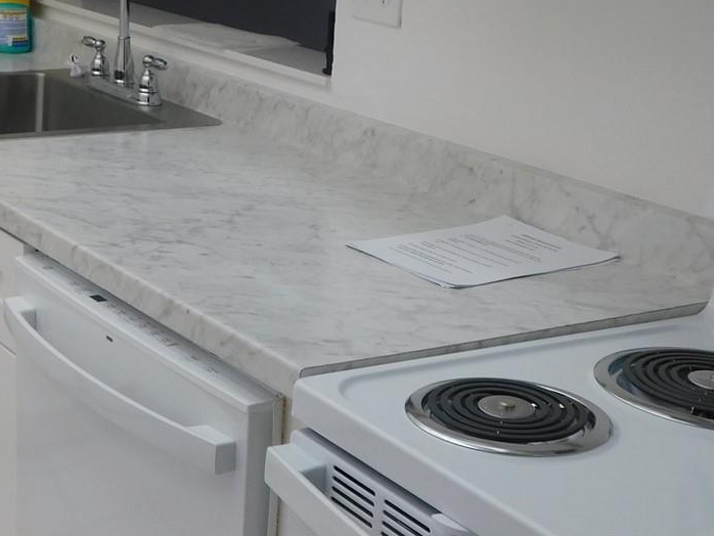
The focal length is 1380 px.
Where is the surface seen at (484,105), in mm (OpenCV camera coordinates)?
(180, -230, 1980)

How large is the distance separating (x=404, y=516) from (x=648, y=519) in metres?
0.20

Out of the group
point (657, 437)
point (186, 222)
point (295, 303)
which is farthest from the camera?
point (186, 222)

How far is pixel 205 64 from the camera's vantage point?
255 centimetres

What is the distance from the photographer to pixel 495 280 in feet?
5.37

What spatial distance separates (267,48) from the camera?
251 centimetres

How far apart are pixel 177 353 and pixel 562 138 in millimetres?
649

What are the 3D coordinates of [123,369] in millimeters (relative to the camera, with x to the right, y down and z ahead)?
(-269, 117, 1573)

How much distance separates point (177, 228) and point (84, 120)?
38.0 inches

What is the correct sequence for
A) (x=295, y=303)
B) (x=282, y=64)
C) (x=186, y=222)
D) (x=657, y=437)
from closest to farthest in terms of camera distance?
(x=657, y=437) < (x=295, y=303) < (x=186, y=222) < (x=282, y=64)

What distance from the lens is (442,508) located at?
43.4 inches

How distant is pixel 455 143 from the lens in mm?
2022

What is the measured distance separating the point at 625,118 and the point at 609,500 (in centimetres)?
79

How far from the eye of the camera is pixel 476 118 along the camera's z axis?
2.00m

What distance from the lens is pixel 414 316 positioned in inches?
59.0

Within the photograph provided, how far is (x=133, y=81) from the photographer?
2622mm

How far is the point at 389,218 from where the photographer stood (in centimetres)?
190

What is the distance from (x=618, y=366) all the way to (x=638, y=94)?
0.48 meters

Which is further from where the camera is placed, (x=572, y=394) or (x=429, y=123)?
(x=429, y=123)

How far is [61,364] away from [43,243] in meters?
0.21

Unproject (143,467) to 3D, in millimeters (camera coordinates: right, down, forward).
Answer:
(-242, 227, 1552)

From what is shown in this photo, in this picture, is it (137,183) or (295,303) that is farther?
(137,183)

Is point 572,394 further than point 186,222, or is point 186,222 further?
point 186,222
